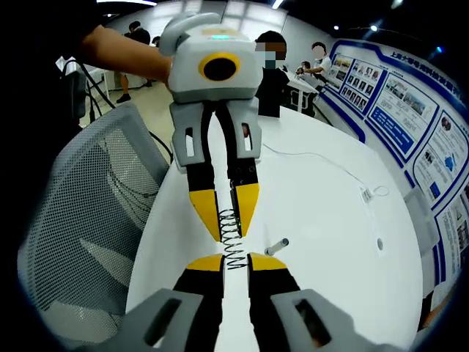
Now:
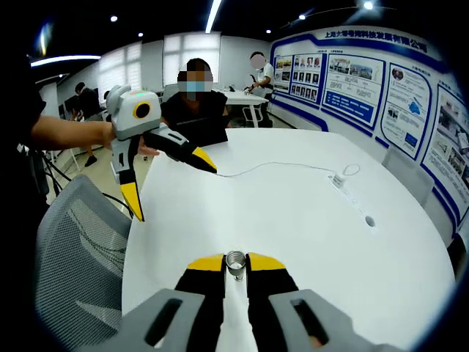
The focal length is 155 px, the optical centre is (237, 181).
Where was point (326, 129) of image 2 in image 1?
[363, 141]
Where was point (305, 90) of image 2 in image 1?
[355, 96]
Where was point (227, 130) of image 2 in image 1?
[281, 107]
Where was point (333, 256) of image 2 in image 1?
[345, 261]
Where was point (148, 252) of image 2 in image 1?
[183, 204]
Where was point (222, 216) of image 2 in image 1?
[265, 189]
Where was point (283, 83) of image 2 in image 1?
[336, 81]
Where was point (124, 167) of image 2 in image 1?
moved
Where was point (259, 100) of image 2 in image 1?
[309, 88]
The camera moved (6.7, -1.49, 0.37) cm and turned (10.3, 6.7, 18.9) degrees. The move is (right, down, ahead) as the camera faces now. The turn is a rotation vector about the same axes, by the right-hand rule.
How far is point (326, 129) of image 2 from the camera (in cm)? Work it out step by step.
Match in image 1: (363, 141)
Lens distortion: too large to triangulate
Estimated depth ≈ 235.9 cm
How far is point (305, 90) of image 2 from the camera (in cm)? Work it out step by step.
Match in image 1: (355, 96)
Lens distortion: too large to triangulate
Estimated depth ≈ 259.5 cm
